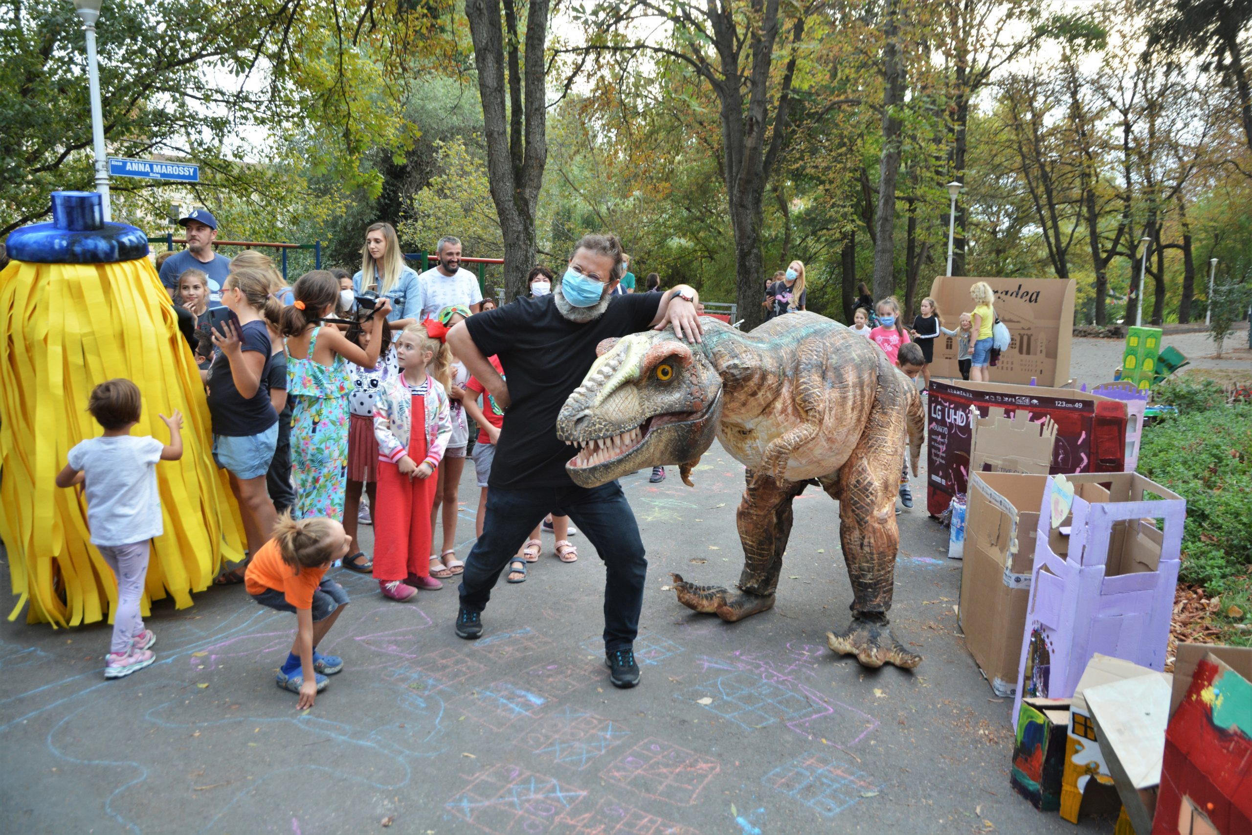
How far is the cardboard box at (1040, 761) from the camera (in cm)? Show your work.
Edge pixels: (1048, 698), (1036, 808)
True span ≈ 37.5 cm
Span in pixels = √((1048 − 1036)² + (808 − 698)²) = 111 px
Focal length ≈ 780 px
Distance = focal length × true span / span in pixels = 780 × 37.5 / 111 = 263.5 cm
